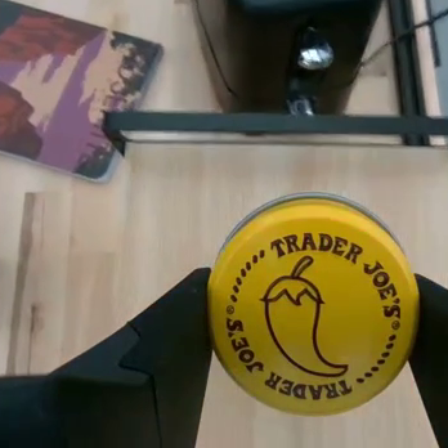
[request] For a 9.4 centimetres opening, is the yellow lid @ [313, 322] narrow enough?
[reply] Yes
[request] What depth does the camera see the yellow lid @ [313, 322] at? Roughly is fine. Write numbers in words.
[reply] Nine centimetres
